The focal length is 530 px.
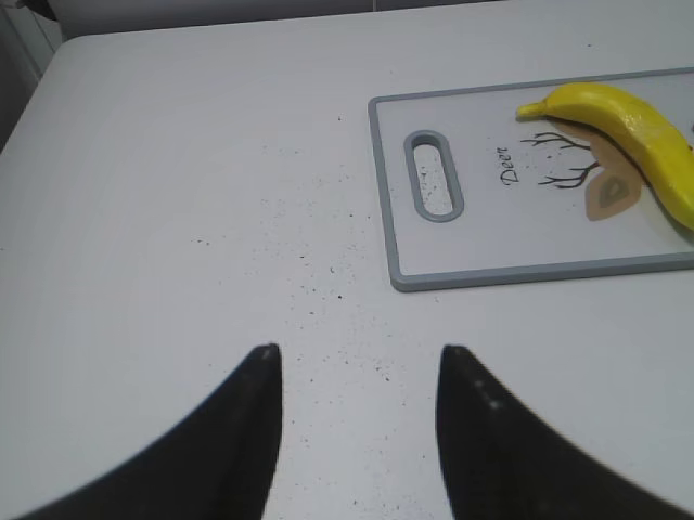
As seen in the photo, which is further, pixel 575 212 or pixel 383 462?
pixel 575 212

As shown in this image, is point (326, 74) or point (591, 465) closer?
point (591, 465)

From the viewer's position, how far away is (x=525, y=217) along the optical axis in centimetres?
42.7

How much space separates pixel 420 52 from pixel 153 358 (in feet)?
1.363

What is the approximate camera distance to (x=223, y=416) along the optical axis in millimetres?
86

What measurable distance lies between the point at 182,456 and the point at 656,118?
47.1 cm

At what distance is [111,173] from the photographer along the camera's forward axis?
19.52 inches

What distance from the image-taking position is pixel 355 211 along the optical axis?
1.465 ft

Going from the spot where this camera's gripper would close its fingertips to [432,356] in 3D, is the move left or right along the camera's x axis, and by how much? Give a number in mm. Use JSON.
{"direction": "right", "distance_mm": 53}

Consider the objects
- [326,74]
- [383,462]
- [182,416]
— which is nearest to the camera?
[383,462]

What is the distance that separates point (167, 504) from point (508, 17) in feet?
2.142

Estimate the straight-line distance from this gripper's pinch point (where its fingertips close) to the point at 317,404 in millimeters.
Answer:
238

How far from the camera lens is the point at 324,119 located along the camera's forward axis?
0.523m

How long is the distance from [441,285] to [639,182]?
0.193 m

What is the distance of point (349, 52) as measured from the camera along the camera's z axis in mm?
592

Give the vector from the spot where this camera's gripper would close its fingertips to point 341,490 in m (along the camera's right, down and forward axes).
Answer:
(-0.008, 0.112, 0.193)

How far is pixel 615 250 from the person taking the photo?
0.401 metres

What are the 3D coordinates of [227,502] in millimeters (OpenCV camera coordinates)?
(-17, 36, 75)

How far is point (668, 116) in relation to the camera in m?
0.490

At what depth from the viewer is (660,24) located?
584mm

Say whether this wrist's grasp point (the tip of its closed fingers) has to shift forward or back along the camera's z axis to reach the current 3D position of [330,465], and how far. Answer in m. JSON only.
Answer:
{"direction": "forward", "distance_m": 0.202}

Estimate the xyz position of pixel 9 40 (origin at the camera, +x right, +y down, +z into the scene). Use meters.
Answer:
(-0.400, -0.239, 0.628)

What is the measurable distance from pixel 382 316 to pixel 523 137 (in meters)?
0.226

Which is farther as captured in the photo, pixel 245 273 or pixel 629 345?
pixel 245 273

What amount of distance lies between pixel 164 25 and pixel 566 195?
1.756 ft

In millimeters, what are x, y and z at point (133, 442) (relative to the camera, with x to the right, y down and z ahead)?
(-136, 125, 339)

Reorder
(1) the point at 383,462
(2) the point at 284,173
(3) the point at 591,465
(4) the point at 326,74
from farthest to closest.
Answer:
1. (4) the point at 326,74
2. (2) the point at 284,173
3. (1) the point at 383,462
4. (3) the point at 591,465
